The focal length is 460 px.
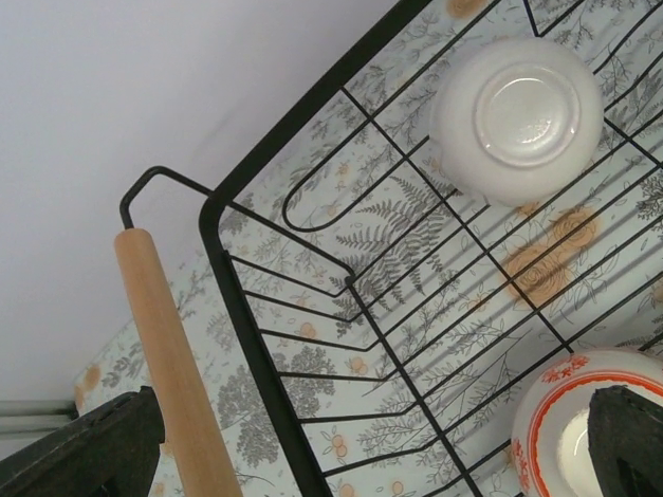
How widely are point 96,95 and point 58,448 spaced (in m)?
0.329

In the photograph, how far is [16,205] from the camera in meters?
0.369

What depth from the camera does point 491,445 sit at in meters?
0.297

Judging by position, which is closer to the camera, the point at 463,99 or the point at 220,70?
the point at 463,99

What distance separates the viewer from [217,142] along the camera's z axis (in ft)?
1.391

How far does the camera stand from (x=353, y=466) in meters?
0.344

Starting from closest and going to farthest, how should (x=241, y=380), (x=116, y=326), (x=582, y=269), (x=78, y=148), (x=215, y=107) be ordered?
(x=582, y=269)
(x=78, y=148)
(x=215, y=107)
(x=241, y=380)
(x=116, y=326)

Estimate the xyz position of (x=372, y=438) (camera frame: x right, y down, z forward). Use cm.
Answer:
(3.2, 14.3, 34.4)

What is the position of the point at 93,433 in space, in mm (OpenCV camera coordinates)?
(-38, 30, 76)

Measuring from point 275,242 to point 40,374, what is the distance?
1.024 ft

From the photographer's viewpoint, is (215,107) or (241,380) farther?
(241,380)

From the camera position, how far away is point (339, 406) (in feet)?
1.200

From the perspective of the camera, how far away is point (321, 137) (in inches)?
18.06

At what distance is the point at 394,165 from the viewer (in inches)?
15.27

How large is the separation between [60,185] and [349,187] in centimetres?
23.6

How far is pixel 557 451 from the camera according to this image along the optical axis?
0.673ft

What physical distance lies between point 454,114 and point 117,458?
0.252 meters

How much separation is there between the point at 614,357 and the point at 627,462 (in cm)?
17.9

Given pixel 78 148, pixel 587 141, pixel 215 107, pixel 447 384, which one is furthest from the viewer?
pixel 215 107

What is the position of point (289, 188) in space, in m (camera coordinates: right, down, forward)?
(-0.041, -0.060, 0.464)

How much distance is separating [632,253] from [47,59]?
400mm

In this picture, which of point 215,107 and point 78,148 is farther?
point 215,107

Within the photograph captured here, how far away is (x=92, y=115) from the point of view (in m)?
0.348
